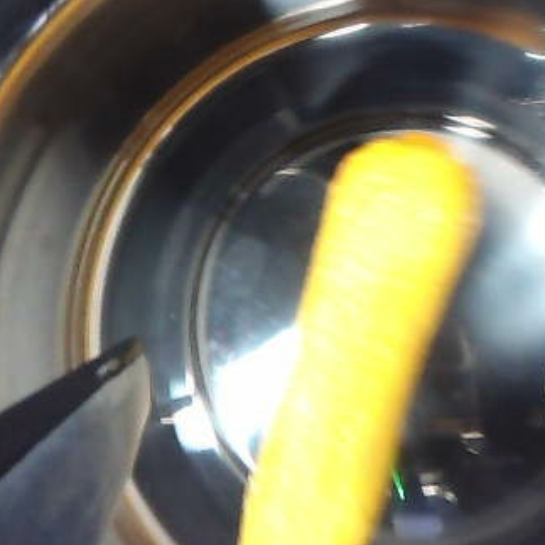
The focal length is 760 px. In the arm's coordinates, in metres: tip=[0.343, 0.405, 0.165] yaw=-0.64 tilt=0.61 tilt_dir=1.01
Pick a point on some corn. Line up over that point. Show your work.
Corn: at (361, 366)
Spot straight below the gripper: (359, 367)
Error right in the picture ~ 0.001 m
Error up in the picture ~ 0.001 m
Picture right, in the arm's axes = (cos(yaw), sin(yaw)) = (cos(-0.64), sin(-0.64)) = (0.802, -0.597)
Picture up, in the arm's axes = (-sin(yaw), cos(yaw)) = (0.597, 0.802)
Move = error right * picture right + error up * picture up = 0.001 * (0.802, -0.597) + 0.001 * (0.597, 0.802) = (0.001, 0.000) m
New position = tip + move = (0.343, 0.405) + (0.001, 0.000) = (0.344, 0.405) m
Length of the move = sqrt(0.001**2 + 0.000**2) = 0.001 m
Lined up already (within 0.02 m)? 0.001 < 0.02, so yes
